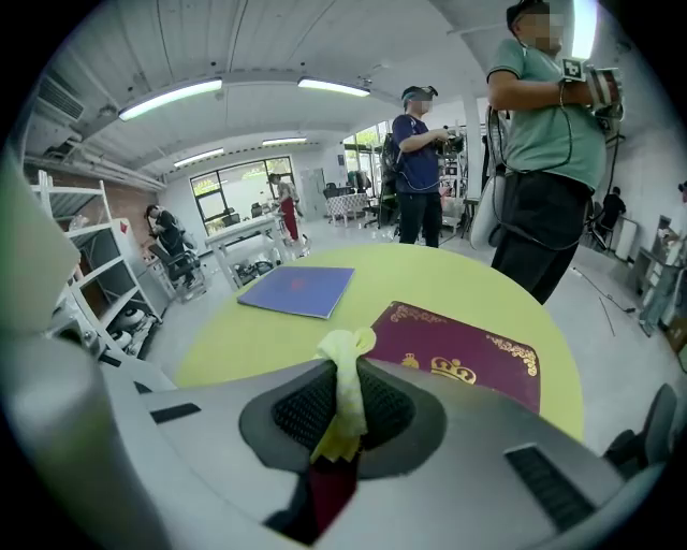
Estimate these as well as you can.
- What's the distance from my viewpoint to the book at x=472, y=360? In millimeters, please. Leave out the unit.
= 103
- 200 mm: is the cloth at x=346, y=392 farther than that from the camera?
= No
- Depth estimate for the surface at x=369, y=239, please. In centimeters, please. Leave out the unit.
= 304.8
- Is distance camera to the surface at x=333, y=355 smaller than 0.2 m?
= Yes
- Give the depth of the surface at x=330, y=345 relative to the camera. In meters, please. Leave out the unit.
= 0.102
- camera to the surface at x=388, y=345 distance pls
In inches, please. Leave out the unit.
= 5.3
